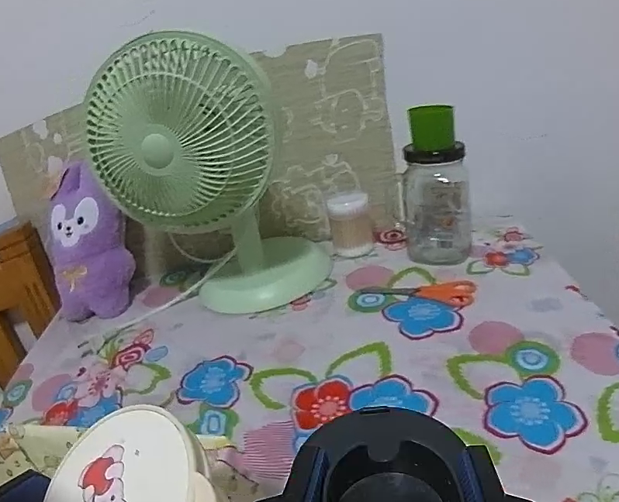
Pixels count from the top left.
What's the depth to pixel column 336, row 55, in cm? 60.0 cm
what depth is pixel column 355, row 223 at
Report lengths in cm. 60.9 cm
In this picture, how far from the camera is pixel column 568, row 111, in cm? 61.1 cm
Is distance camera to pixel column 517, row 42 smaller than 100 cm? yep
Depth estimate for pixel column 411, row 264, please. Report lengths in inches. 22.6 in
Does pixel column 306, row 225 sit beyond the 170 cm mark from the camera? nope
